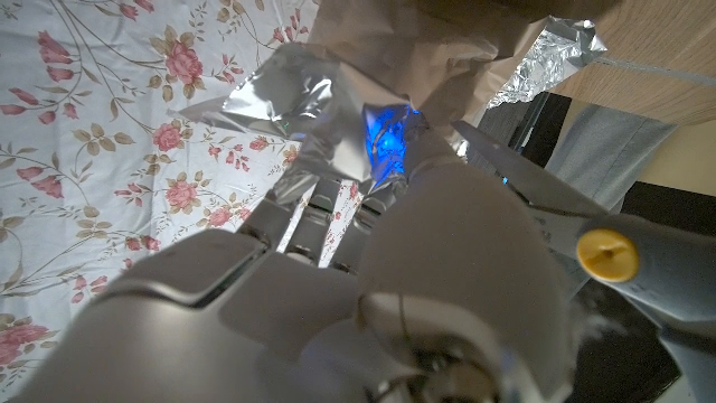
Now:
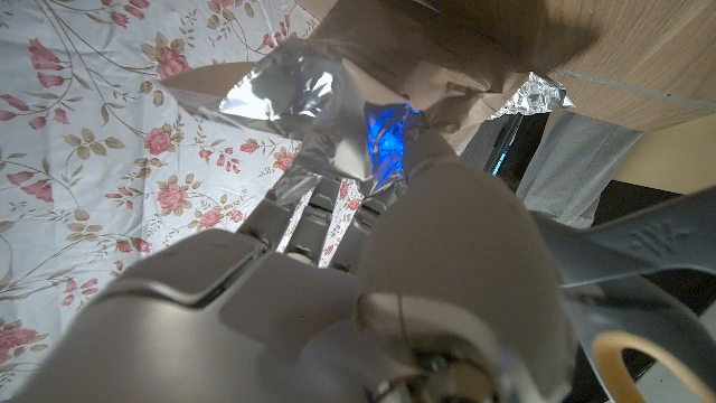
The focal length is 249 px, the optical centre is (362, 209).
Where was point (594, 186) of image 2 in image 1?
[618, 186]
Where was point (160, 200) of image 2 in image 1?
[169, 198]
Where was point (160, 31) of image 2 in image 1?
[170, 25]
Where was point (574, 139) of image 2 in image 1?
[595, 137]
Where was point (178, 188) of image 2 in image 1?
[187, 186]
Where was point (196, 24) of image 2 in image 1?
[206, 17]
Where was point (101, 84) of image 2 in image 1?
[110, 78]
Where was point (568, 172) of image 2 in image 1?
[589, 172]
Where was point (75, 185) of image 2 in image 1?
[85, 181]
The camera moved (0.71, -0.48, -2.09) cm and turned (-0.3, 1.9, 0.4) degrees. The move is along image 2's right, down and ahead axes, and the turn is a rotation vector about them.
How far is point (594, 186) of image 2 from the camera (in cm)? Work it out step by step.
In image 1: (618, 186)
Lens distortion: small
Without the rotation = (618, 186) rotated by (0.3, -1.9, -0.4) degrees = (602, 184)
Parallax in x = 602 - 594 = 8 px, too small to triangulate
Depth ~ 100.7 cm
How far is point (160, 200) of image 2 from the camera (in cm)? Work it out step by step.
In image 1: (169, 198)
Lens distortion: small
Without the rotation = (169, 198) rotated by (0.3, -1.9, -0.4) degrees = (155, 198)
Parallax in x = 155 - 160 = -5 px, too small to triangulate
Depth ~ 52.9 cm
